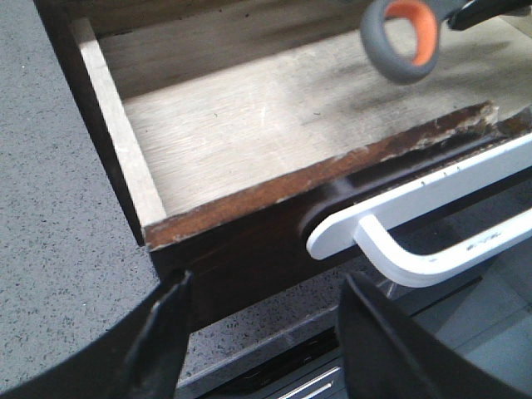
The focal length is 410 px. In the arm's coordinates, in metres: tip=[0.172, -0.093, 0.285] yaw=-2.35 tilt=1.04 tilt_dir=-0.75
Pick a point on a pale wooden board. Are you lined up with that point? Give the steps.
Pale wooden board: at (150, 212)
Spot straight below the gripper: (266, 369)
Gap right in the picture ≈ -0.041 m
Gap up in the picture ≈ 0.036 m
Picture right, in the arm's axes = (cos(yaw), sin(yaw)) = (cos(-2.35), sin(-2.35)) = (-0.703, -0.711)
Picture up, in the arm's axes = (-sin(yaw), cos(yaw)) = (0.711, -0.703)
Move = gap right · picture right + gap up · picture up = -0.041 · (-0.703, -0.711) + 0.036 · (0.711, -0.703) = (0.054, 0.004) m
Goal = tip + move = (0.172, -0.093) + (0.054, 0.004) = (0.226, -0.089) m
Distance to move = √(0.054² + 0.004²) = 0.054 m
Lined up (within 0.02 m)? 0.054 ≥ 0.02, so no
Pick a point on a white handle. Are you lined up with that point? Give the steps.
White handle: at (405, 268)
Spot straight below the gripper: (266, 369)
Gap right in the picture ≈ 0.050 m
Gap up in the picture ≈ 0.022 m
Picture right, in the arm's axes = (cos(yaw), sin(yaw)) = (cos(-2.35), sin(-2.35)) = (-0.703, -0.711)
Picture up, in the arm's axes = (-sin(yaw), cos(yaw)) = (0.711, -0.703)
Move = gap right · picture right + gap up · picture up = 0.050 · (-0.703, -0.711) + 0.022 · (0.711, -0.703) = (-0.020, -0.051) m
Goal = tip + move = (0.172, -0.093) + (-0.020, -0.051) = (0.152, -0.144) m
Distance to move = √((-0.020)² + (-0.051)²) = 0.055 m
Lined up (within 0.02 m)? 0.055 ≥ 0.02, so no
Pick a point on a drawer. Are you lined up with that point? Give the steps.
Drawer: at (241, 118)
Spot straight below the gripper: (266, 369)
Gap right in the picture ≈ -0.018 m
Gap up in the picture ≈ 0.151 m
Picture right, in the arm's axes = (cos(yaw), sin(yaw)) = (cos(-2.35), sin(-2.35)) = (-0.703, -0.711)
Picture up, in the arm's axes = (-sin(yaw), cos(yaw)) = (0.711, -0.703)
Move = gap right · picture right + gap up · picture up = -0.018 · (-0.703, -0.711) + 0.151 · (0.711, -0.703) = (0.120, -0.093) m
Goal = tip + move = (0.172, -0.093) + (0.120, -0.093) = (0.292, -0.186) m
Distance to move = √(0.120² + (-0.093)²) = 0.152 m
Lined up (within 0.02 m)? 0.152 ≥ 0.02, so no
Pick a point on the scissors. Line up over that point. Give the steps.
Scissors: at (426, 14)
Spot straight below the gripper: (266, 369)
Gap right in the picture ≈ 0.077 m
Gap up in the picture ≈ 0.144 m
Picture right, in the arm's axes = (cos(yaw), sin(yaw)) = (cos(-2.35), sin(-2.35)) = (-0.703, -0.711)
Picture up, in the arm's axes = (-sin(yaw), cos(yaw)) = (0.711, -0.703)
Move = gap right · picture right + gap up · picture up = 0.077 · (-0.703, -0.711) + 0.144 · (0.711, -0.703) = (0.048, -0.156) m
Goal = tip + move = (0.172, -0.093) + (0.048, -0.156) = (0.220, -0.249) m
Distance to move = √(0.048² + (-0.156)²) = 0.163 m
Lined up already (within 0.02 m)? 0.163 ≥ 0.02, so no
